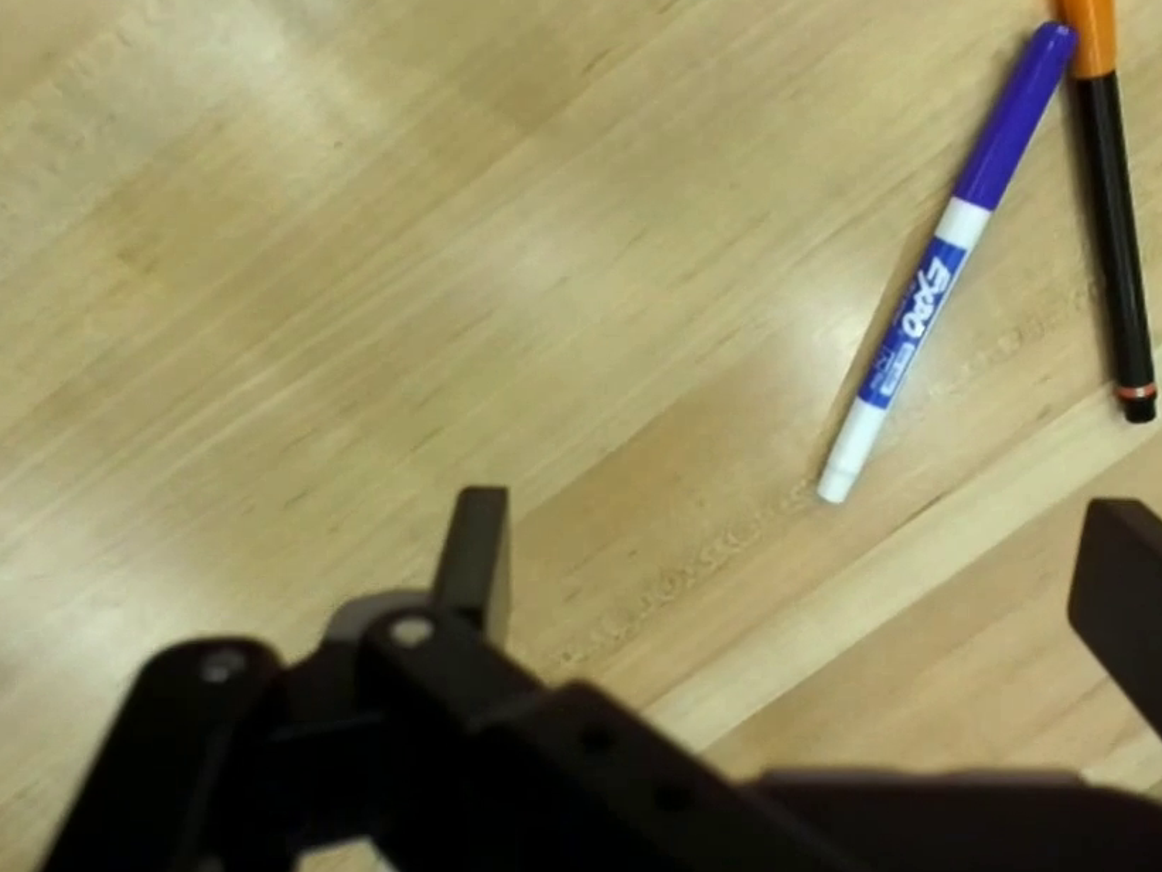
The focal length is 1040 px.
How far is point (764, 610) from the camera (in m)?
0.316
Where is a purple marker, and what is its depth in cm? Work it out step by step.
Location: (943, 262)
Edge pixels: (828, 502), (1060, 21)
Size in pixels = √((1060 − 828)² + (502 − 21)²) = 534 px
Physical size ≈ 13.6 cm
Distance from the camera = focal length × physical size / size in pixels = 1040 × 13.6 / 534 = 26.5 cm
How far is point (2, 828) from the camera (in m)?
0.303
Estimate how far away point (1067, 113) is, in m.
0.269
